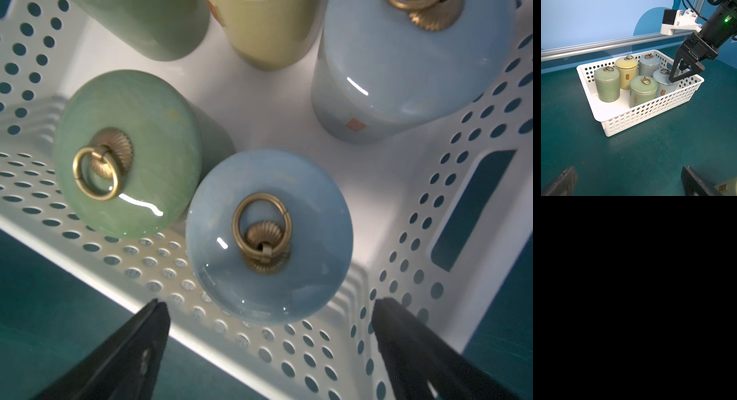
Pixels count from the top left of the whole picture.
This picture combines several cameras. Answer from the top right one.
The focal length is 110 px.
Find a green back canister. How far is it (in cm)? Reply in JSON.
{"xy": [607, 86], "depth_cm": 32.8}
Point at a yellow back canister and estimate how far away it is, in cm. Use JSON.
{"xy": [627, 74], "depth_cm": 37.6}
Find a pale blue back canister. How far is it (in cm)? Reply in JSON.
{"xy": [649, 65], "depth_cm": 37.5}
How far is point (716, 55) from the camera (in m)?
0.207
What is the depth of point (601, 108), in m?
0.346
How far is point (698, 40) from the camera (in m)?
0.211
